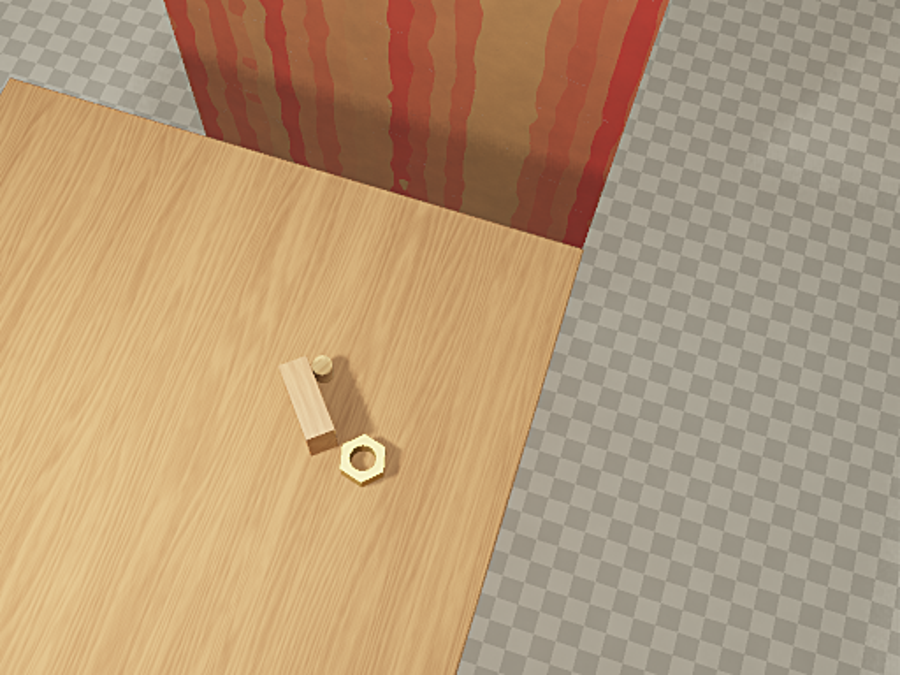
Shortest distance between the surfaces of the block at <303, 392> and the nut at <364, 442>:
0.7 centimeters
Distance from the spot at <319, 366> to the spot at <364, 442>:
8.3 centimeters
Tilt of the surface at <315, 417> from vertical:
90 degrees
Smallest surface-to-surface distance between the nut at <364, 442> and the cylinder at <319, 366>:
6.6 centimeters
